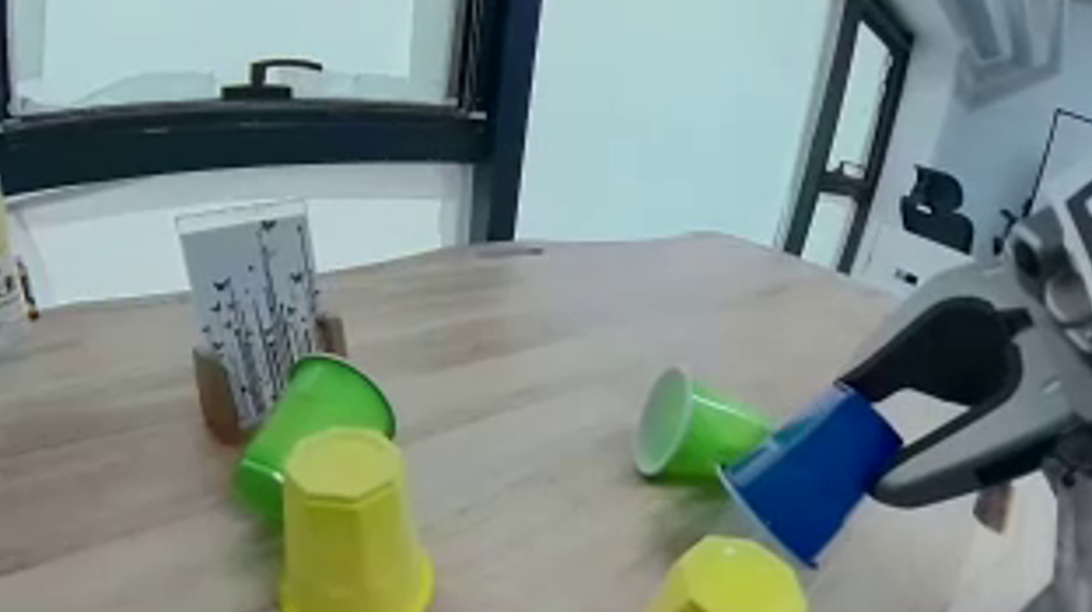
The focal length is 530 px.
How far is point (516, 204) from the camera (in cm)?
107.0
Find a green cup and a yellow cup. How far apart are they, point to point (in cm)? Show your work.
Green cup: pixel (330, 396), depth ≈ 27.6 cm
Yellow cup: pixel (351, 575), depth ≈ 20.2 cm
Difference in the image plane ≈ 7.8 cm
Depth difference = 27.6 - 20.2 = 7.4 cm
Straight-line distance = √(difference in the image plane² + depth difference²) = √(7.8² + 7.4²) = 10.8 cm
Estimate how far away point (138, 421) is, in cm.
33.0
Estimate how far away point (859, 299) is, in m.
0.833
